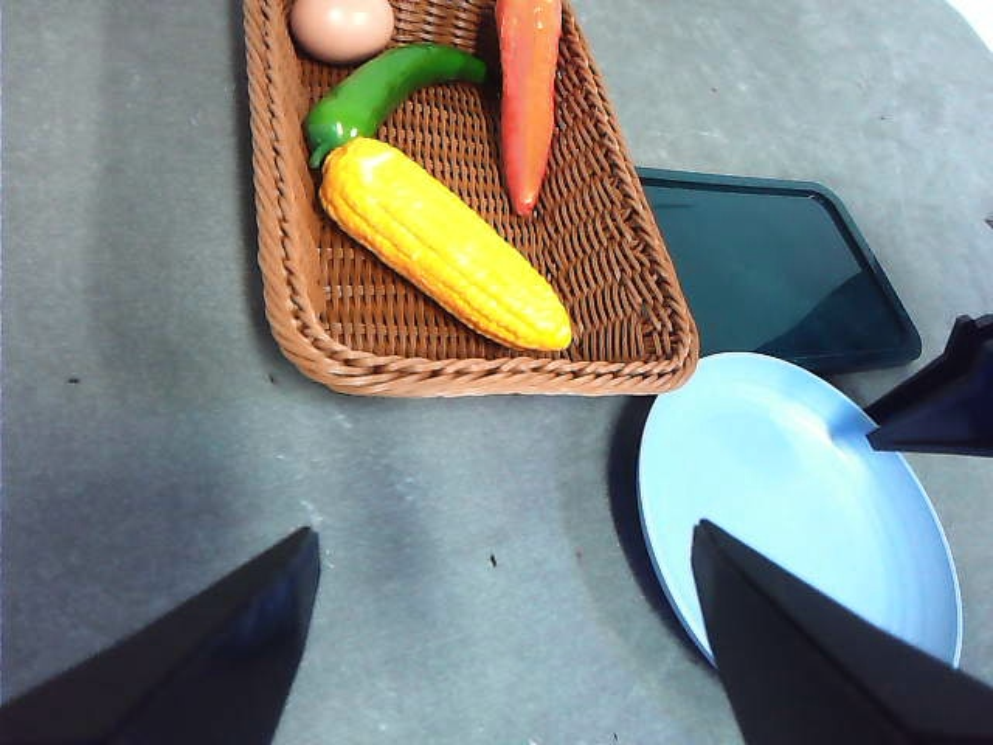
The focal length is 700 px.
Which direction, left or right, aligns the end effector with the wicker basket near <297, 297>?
Relative to the end effector, the wicker basket near <297, 297> falls on the left.
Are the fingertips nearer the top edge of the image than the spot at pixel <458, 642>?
Yes.
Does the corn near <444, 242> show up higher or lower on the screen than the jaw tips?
In the shot, the corn near <444, 242> appears higher than the jaw tips.
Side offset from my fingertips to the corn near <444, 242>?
The left/right displacement of the corn near <444, 242> relative to the tool tip is 3.0 centimetres to the left.
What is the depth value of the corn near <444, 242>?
From where the picture was taken, the corn near <444, 242> is about 31.8 centimetres away.
